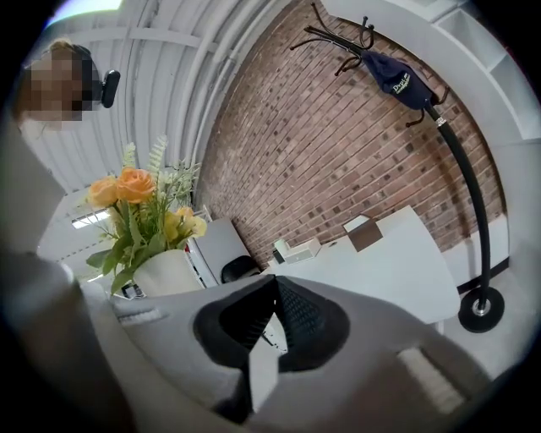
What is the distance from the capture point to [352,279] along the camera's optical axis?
381mm

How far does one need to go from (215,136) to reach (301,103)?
4.291ft

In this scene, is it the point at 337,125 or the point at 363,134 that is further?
the point at 337,125

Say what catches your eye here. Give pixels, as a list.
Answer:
- flowers (140, 208)
- vase (165, 272)

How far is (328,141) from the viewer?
70.3cm

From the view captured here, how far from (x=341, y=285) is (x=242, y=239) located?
61.07 inches

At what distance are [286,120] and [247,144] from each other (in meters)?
0.493

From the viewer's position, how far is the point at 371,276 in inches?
12.79

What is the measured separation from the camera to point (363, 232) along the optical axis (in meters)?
0.478

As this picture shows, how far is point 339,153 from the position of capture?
2.250 feet

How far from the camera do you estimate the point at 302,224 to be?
1033mm

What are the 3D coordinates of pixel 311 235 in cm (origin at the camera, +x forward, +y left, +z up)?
(100.1, -32.5, -16.4)

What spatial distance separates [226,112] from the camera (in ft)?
4.009

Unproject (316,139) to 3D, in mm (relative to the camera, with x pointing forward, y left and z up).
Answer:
(744, -298, 504)

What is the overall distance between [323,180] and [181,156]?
199.2 centimetres

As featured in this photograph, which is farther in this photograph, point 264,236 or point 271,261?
point 264,236

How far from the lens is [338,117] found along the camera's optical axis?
0.609 metres

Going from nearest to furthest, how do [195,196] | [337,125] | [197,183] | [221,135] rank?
[337,125] → [221,135] → [197,183] → [195,196]
